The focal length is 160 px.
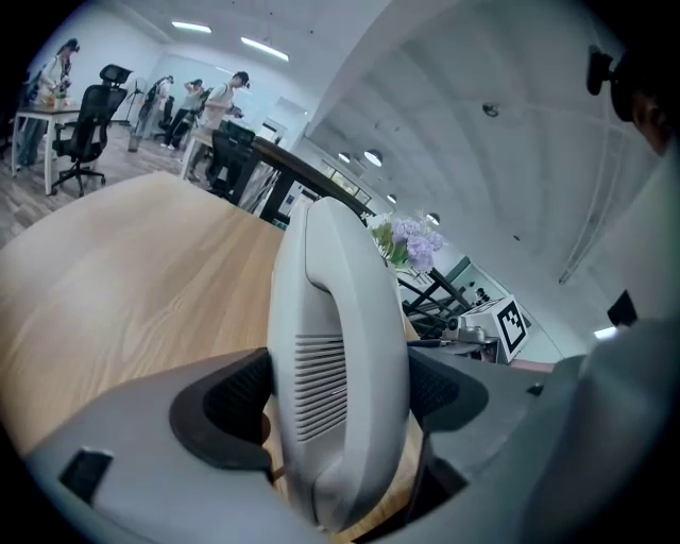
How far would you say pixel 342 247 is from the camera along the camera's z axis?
0.091 meters

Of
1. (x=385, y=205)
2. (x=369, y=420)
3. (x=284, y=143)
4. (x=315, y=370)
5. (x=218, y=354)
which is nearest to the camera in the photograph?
(x=369, y=420)

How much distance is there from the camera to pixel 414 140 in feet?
10.369

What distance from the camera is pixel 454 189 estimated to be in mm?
3788

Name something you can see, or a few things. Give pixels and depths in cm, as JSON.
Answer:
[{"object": "handset", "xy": [376, 361], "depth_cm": 7.5}]

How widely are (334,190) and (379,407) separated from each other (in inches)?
27.34

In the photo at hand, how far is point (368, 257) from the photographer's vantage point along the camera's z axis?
0.096 metres

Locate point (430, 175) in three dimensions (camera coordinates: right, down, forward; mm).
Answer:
(2731, -2888, 3977)

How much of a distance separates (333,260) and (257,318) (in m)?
0.249

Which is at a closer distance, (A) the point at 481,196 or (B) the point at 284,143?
(A) the point at 481,196

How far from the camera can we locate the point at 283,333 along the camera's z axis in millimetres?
91

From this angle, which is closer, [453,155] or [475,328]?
[475,328]

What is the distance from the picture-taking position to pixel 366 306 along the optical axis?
3.24 inches

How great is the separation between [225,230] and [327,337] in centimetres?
45.6

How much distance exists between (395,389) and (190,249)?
1.345 feet

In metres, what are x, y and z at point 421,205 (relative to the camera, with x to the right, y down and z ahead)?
(3.221, -2.635, 5.629)

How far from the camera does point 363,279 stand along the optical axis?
0.088 metres

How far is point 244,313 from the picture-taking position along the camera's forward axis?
0.259 m
